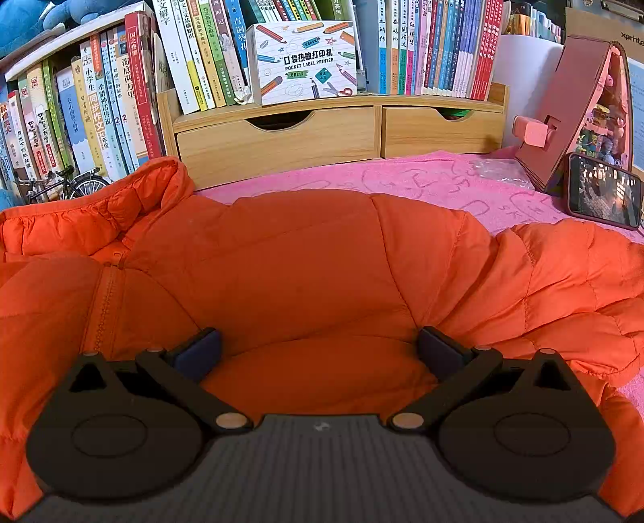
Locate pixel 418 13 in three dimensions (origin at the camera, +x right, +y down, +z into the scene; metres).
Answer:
(0.128, -0.326, 0.281)

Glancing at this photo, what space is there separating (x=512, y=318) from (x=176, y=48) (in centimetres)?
41.5

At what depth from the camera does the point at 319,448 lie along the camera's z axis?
5.1cm

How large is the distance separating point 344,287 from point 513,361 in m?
0.09

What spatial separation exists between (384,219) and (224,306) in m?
0.10

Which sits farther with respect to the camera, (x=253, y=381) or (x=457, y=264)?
(x=457, y=264)

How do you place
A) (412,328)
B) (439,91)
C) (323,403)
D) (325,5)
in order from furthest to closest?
(439,91)
(325,5)
(412,328)
(323,403)

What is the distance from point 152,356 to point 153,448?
0.147ft

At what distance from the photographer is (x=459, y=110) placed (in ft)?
1.19

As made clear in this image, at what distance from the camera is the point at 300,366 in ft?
0.40

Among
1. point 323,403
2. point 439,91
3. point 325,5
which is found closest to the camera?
point 323,403

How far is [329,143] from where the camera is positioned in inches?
12.88

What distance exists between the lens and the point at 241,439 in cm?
5.3

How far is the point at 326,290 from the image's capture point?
0.467ft

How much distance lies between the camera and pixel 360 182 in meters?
0.31

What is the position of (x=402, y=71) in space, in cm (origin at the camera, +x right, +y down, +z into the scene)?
(10.4, -24.3, 32.2)

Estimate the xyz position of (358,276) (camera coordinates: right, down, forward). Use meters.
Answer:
(0.018, 0.009, 0.146)

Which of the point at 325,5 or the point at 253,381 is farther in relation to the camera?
the point at 325,5

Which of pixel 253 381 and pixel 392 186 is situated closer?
pixel 253 381

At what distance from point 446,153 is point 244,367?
14.86 inches

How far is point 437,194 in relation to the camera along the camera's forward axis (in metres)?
0.29

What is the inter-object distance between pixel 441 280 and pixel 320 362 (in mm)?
76

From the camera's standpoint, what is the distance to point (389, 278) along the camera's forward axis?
0.484ft
